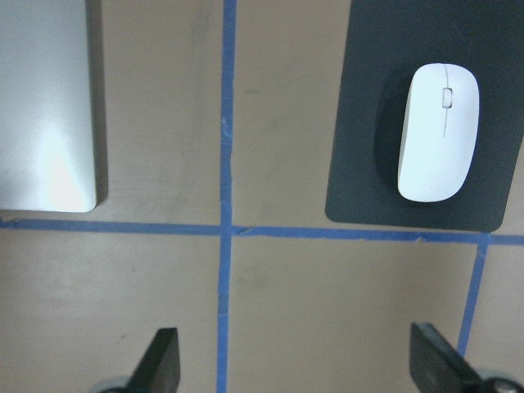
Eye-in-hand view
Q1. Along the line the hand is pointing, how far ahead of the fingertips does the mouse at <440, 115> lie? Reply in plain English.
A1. Measured along the approach axis, the fingertips are short of the mouse at <440, 115> by 5.7in.

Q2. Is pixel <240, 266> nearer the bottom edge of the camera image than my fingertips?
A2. No.

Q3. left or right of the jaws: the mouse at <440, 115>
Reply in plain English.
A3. Relative to the gripper, the mouse at <440, 115> is on the right.

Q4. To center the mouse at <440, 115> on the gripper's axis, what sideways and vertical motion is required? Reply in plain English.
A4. The alignment correction needed for the mouse at <440, 115> in the gripper's own frame is 4.9in to the right and 4.3in up.

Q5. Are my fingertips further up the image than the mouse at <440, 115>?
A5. No.

